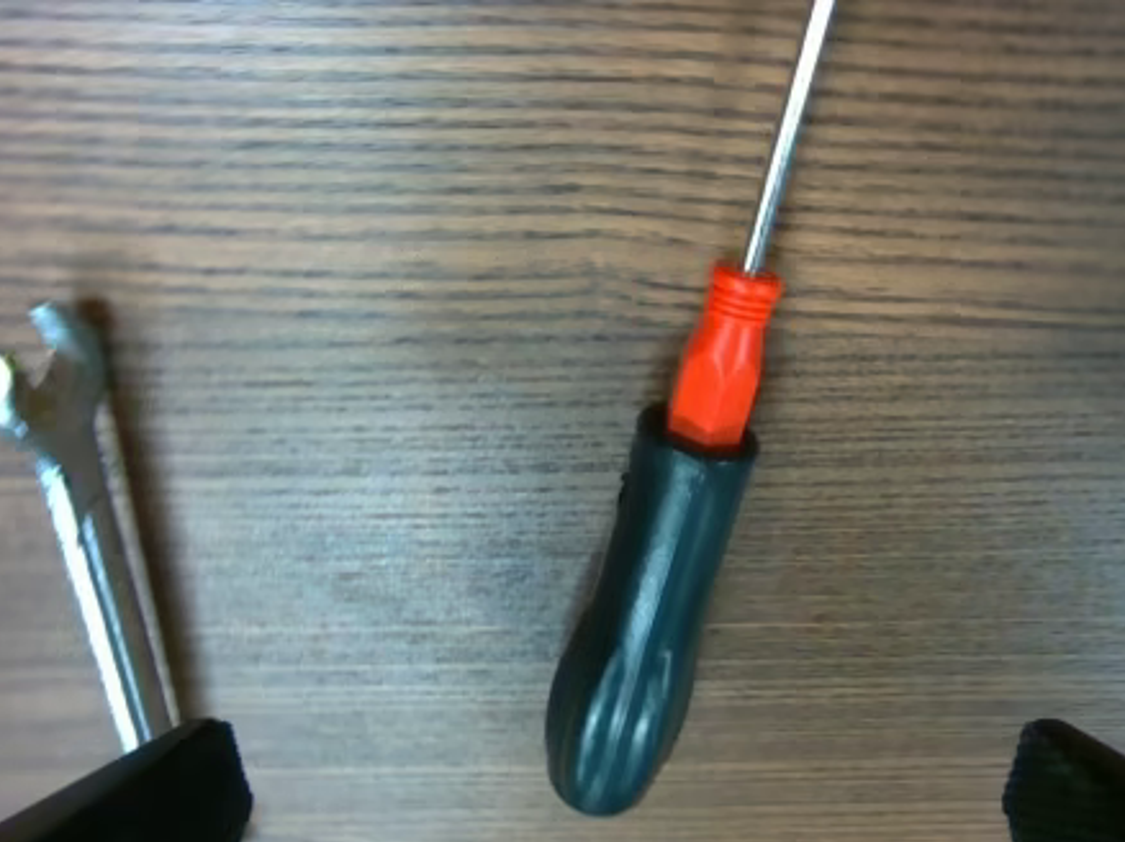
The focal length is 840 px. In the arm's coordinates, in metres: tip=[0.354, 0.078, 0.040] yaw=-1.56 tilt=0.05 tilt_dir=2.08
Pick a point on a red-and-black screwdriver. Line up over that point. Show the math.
Red-and-black screwdriver: at (622, 681)
Going straight down, the gripper lands at: (638, 581)
Error right in the image ≈ -0.003 m
Error up in the image ≈ -0.019 m
Image right, in the arm's axes = (cos(yaw), sin(yaw)) = (cos(-1.56), sin(-1.56)) = (0.011, -1.000)
Image up, in the arm's axes = (-sin(yaw), cos(yaw)) = (1.000, 0.011)
Move = error right × image right + error up × image up = -0.003 × (0.011, -1.000) + (-0.019) × (1.000, 0.011) = (-0.019, 0.003) m
New position = tip + move = (0.354, 0.078) + (-0.019, 0.003) = (0.335, 0.081) m
Distance to move = √((-0.019)² + 0.003²) = 0.019 m
Lined up before moving (within 0.02 m)? 0.019 < 0.02, so yes
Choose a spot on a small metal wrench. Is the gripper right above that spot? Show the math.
Small metal wrench: at (42, 414)
Going straight down, the gripper lands at: (638, 581)
Error right in the image ≈ -0.084 m
Error up in the image ≈ 0.026 m
Image right, in the arm's axes = (cos(yaw), sin(yaw)) = (cos(-1.56), sin(-1.56)) = (0.011, -1.000)
Image up, in the arm's axes = (-sin(yaw), cos(yaw)) = (1.000, 0.011)
Move = error right × image right + error up × image up = -0.084 × (0.011, -1.000) + 0.026 × (1.000, 0.011) = (0.025, 0.084) m
New position = tip + move = (0.354, 0.078) + (0.025, 0.084) = (0.379, 0.162) m
Distance to move = √(0.025² + 0.084²) = 0.088 m
Lined up (within 0.02 m)? 0.088 ≥ 0.02, so no
